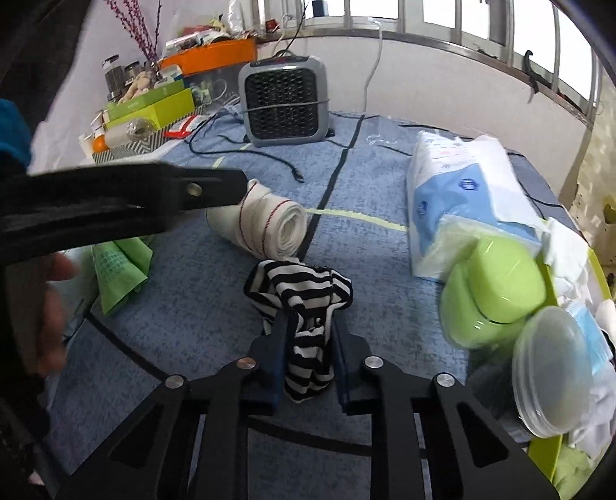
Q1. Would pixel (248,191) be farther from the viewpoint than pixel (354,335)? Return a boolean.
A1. true

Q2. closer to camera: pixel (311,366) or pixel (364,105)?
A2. pixel (311,366)

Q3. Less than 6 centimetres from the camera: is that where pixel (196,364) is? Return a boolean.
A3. false

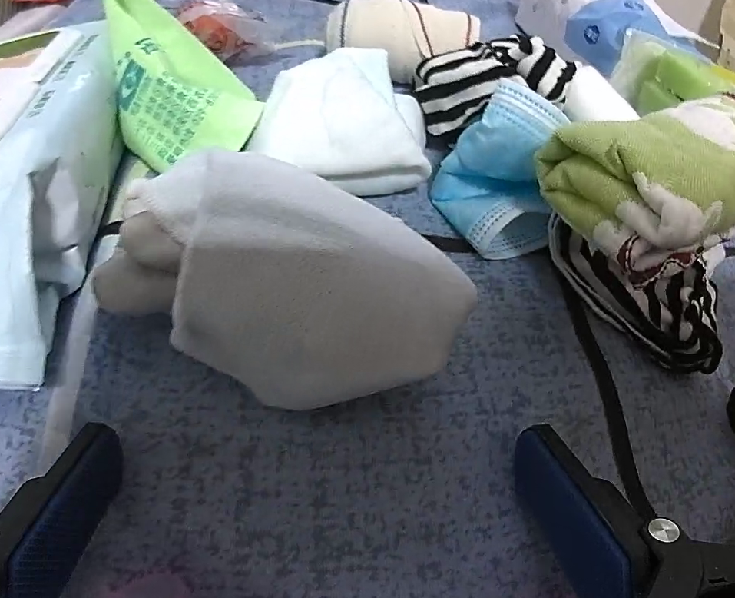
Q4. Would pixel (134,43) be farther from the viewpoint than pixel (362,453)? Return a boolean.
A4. true

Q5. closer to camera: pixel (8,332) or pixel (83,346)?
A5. pixel (8,332)

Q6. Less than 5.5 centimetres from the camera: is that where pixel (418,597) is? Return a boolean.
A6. false

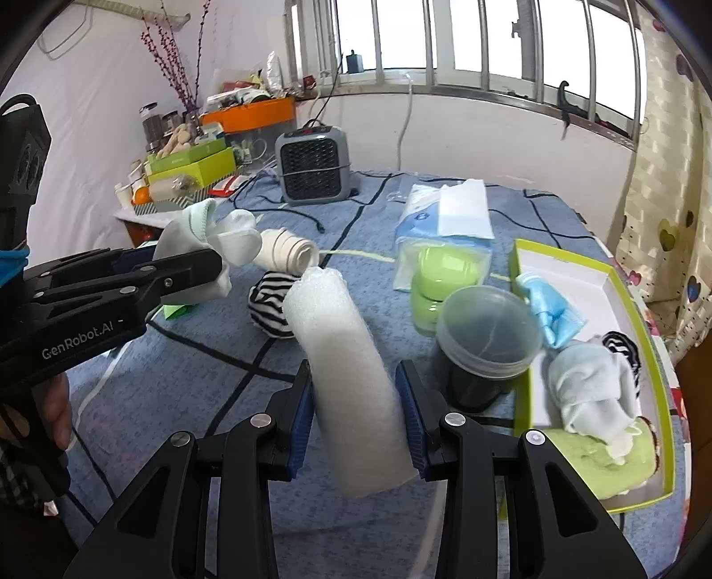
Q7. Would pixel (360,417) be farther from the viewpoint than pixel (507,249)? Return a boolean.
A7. false

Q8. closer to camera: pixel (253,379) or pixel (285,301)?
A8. pixel (285,301)

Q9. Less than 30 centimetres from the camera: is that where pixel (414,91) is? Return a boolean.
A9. false

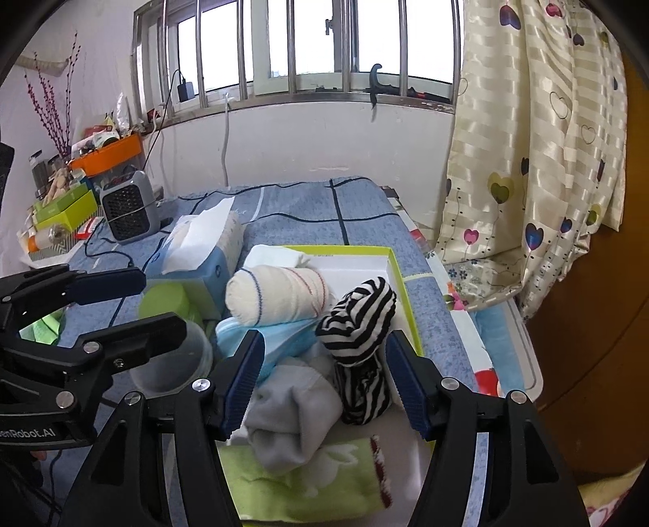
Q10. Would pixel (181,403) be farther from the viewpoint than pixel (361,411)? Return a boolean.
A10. false

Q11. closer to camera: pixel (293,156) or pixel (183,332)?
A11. pixel (183,332)

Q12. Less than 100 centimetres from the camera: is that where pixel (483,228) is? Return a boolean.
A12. true

